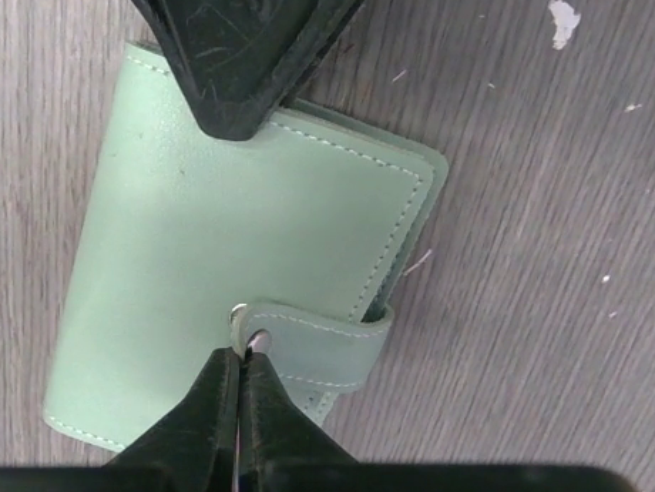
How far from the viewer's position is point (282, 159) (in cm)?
13.4

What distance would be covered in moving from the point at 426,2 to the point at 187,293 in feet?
0.28

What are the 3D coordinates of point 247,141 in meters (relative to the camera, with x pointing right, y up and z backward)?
(-0.018, 0.022, -0.132)

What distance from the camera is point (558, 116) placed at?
0.516ft

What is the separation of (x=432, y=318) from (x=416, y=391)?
25 millimetres

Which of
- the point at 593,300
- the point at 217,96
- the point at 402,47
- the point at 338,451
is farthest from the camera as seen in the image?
the point at 593,300

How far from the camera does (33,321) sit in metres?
0.17

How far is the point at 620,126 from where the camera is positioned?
159mm

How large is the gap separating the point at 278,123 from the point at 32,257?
0.08m

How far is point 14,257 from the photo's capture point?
160mm

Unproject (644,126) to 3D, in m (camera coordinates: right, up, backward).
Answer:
(0.075, 0.028, -0.160)

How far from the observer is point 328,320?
5.83 inches

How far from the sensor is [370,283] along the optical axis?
0.14m

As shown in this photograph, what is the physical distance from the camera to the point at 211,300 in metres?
0.14

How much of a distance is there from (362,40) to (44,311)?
0.11 meters

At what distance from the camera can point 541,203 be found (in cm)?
16.5

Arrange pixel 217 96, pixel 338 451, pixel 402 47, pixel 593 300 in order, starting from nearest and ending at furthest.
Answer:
pixel 338 451, pixel 217 96, pixel 402 47, pixel 593 300

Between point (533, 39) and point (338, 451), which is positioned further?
point (533, 39)

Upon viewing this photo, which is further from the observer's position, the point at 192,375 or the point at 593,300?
the point at 593,300

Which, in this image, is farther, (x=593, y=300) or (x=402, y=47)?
(x=593, y=300)

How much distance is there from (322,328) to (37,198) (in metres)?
0.08

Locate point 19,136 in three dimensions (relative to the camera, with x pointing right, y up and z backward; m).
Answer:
(-0.078, 0.028, -0.148)

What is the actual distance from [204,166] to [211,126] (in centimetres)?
1.0
